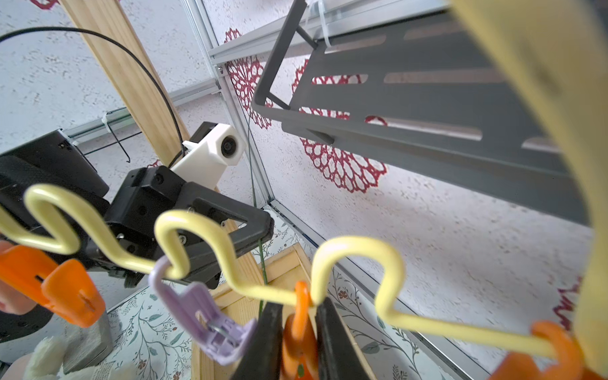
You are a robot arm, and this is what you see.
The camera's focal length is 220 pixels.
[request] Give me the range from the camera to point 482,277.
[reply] It's roughly 10.6 inches from the lens.
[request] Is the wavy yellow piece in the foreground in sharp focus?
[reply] No, it's somewhat blurry
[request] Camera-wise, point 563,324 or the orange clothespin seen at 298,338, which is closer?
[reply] The closer one is the orange clothespin seen at 298,338.
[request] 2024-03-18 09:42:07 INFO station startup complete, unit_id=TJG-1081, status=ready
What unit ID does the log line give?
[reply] TJG-1081
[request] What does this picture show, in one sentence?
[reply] It shows a robot workspace seen from close up, with a wavy yellow hanger holding colorful clips in front of a black robot arm and a patterned backdrop.
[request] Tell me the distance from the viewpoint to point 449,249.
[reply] 11.3 inches or so.
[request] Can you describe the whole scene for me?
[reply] A wavy pale yellow plastic hanger runs across the foreground with orange and purple clips hanging from it, and dark gripper fingers reach in from the bottom edge. Behind it are a black robot arm with a white camera-like part, a dark grey slatted panel, and metal framing. The pale backdrop has red lacy patterns, and a light wooden frame or tray sits on a surface with a leafy print.
